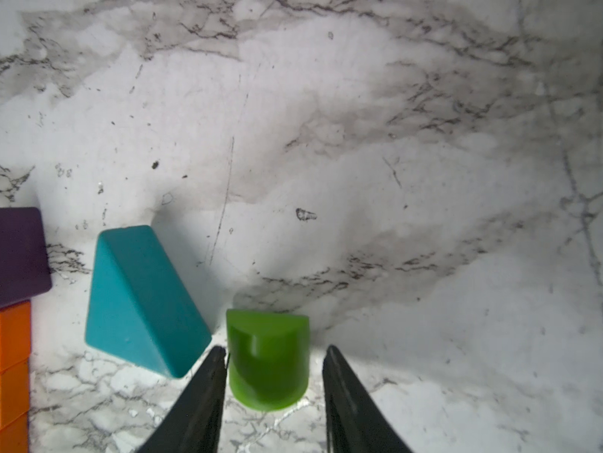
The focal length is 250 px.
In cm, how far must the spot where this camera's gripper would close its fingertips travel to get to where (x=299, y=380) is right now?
0.9

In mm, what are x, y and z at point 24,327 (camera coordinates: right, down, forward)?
(-145, 49, 120)

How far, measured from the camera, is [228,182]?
0.109 meters

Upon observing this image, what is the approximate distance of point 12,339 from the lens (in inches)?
4.52

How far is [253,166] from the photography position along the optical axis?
0.354 ft

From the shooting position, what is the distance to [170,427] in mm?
59

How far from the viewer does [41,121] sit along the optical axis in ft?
0.374

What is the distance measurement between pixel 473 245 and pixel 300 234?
2.60 inches

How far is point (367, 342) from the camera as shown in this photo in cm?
11.0

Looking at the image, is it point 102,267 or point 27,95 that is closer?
point 102,267

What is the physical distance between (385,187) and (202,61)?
93 millimetres

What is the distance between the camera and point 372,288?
0.354ft

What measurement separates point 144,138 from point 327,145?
0.084m

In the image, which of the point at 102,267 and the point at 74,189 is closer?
the point at 102,267

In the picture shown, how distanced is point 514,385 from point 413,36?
0.428 ft

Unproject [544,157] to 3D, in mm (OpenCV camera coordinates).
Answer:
(87, -23, 100)

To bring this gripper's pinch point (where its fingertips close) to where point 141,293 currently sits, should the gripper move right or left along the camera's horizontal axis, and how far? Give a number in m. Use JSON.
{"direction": "left", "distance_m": 0.051}

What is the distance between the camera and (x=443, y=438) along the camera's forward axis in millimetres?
110

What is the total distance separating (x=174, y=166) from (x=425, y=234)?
0.110m

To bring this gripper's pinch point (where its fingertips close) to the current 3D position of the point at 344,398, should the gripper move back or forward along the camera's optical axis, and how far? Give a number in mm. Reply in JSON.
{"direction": "back", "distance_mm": 21}

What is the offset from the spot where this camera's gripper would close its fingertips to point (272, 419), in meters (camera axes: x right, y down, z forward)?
(-0.005, 0.032, 0.019)

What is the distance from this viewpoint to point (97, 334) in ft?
0.285

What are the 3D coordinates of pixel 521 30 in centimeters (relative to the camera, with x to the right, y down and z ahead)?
(7.8, -6.6, 9.8)

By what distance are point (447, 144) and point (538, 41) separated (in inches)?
1.70
